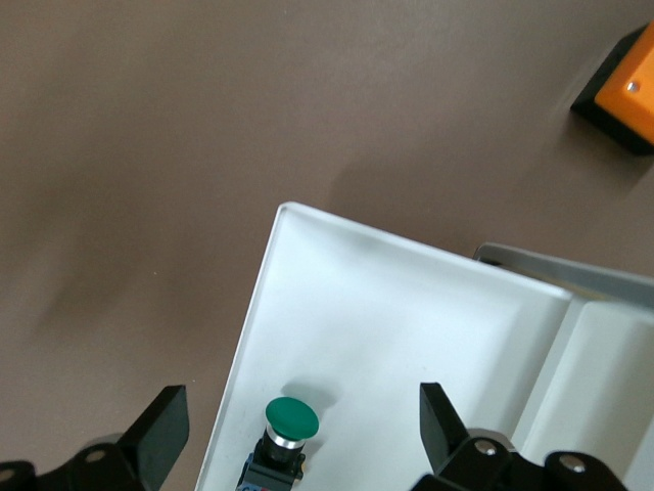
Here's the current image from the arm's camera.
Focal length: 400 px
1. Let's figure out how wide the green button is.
It's about 37 mm across.
